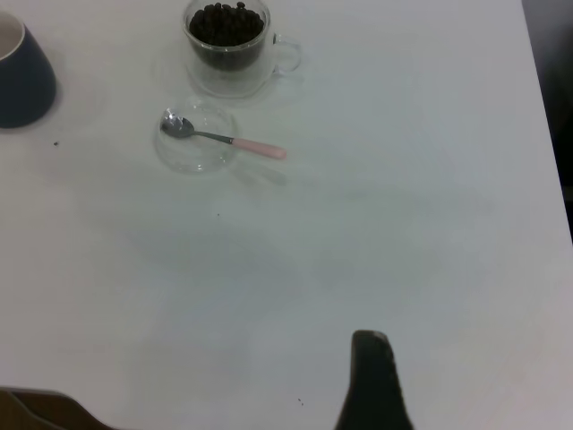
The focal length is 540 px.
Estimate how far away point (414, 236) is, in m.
0.514
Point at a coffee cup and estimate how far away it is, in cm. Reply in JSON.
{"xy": [228, 46], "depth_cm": 54.7}
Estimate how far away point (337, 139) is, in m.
0.567
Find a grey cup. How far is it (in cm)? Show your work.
Position in the image: (22, 75)
Endpoints: (28, 30), (28, 124)
Size in the image = 124 - 30 = 94 px
Real size ≈ 9.4 cm
Depth = focal length × real size / size in the image = 540 × 9.4 / 94 = 54.0 cm
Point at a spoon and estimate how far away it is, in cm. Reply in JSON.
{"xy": [222, 136], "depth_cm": 56.5}
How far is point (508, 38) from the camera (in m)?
0.643
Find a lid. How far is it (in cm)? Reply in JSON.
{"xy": [195, 138], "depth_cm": 56.3}
